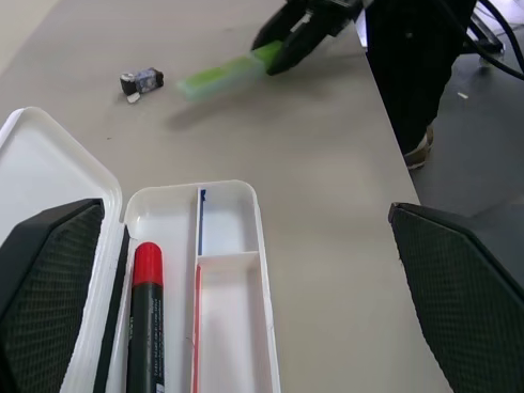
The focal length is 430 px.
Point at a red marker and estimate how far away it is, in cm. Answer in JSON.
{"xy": [143, 338], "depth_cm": 21.0}
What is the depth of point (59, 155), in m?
0.231
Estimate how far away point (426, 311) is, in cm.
8.8
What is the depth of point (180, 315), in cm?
23.4
